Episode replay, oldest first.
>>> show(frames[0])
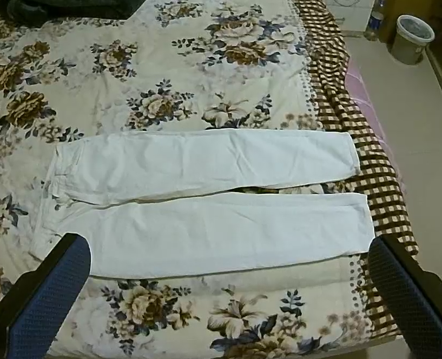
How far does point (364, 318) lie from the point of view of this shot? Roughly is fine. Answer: From the lens, point (364, 318) is about 82 cm away.
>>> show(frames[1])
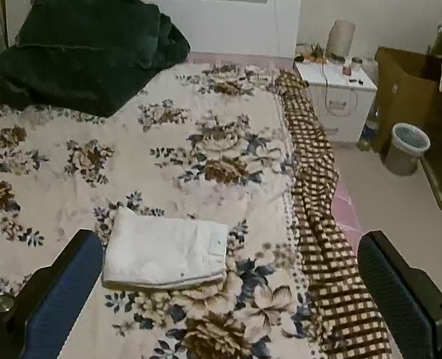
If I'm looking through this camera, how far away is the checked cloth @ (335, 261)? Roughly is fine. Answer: Seen from the camera, the checked cloth @ (335, 261) lies at a depth of 98 cm.
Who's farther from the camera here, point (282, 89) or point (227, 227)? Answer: Between point (282, 89) and point (227, 227), the one lying at greater depth is point (282, 89).
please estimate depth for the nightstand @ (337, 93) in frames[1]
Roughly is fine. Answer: In camera coordinates, the nightstand @ (337, 93) in frames[1] has a depth of 201 cm.
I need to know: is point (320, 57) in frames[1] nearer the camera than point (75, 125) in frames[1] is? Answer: Nope.
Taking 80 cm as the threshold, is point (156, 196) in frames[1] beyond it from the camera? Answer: Yep.
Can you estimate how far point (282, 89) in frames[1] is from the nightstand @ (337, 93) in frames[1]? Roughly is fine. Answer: The nightstand @ (337, 93) in frames[1] and point (282, 89) in frames[1] sit about 47 cm from each other.
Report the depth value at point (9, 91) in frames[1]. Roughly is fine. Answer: Point (9, 91) in frames[1] sits 143 cm from the camera.
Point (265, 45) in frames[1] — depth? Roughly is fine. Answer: The z-distance from the camera to point (265, 45) in frames[1] is 212 cm.
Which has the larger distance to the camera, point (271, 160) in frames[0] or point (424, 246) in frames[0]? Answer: Ranking point (271, 160) in frames[0] and point (424, 246) in frames[0] by depth, the farther comes out as point (424, 246) in frames[0].
